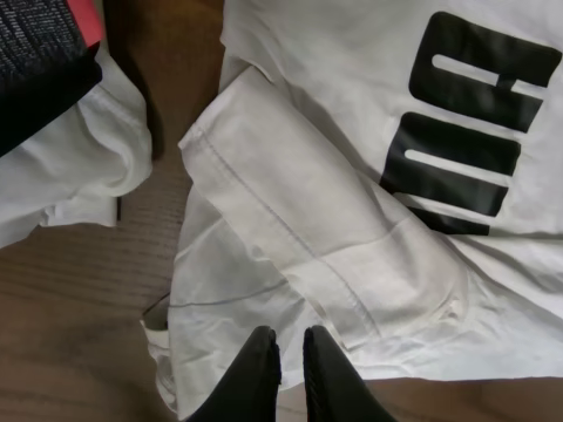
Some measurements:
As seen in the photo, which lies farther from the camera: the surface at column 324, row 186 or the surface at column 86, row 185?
Looks like the surface at column 324, row 186.

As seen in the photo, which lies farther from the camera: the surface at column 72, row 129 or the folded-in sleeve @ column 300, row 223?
Looks like the folded-in sleeve @ column 300, row 223.

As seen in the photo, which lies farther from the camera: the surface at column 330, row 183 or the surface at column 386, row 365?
Looks like the surface at column 386, row 365.

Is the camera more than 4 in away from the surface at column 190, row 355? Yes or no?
Yes

